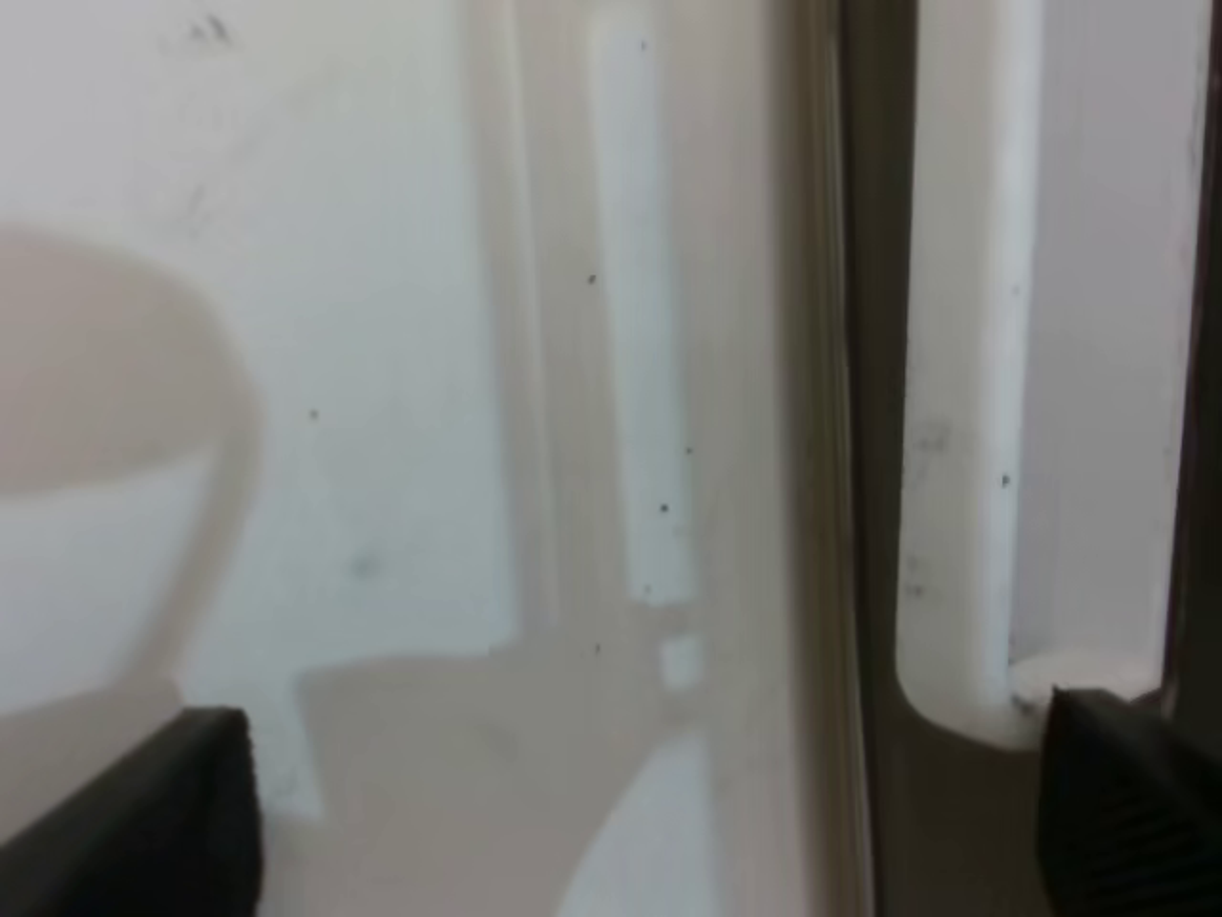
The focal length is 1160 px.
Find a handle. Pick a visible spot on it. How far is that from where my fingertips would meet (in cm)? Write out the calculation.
Where the fingertips would meet: pixel (639, 750), depth: about 12.0 cm
Handle: pixel (965, 383), depth: about 11.7 cm
Forward = object depth - fingertip depth = 11.7 - 12.0 = -0.3 cm
Right of the fingertips: about 3.2 cm
Down from the fingertips: about -3.8 cm
Total distance = sqrt(forward^2 + right^2 + down^2) = sqrt((-0.3)^2 + 3.2^2 + (-3.8)^2) = 5.0 cm
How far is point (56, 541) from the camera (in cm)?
12.6
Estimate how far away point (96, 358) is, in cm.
12.6
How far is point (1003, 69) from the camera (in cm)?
10.8
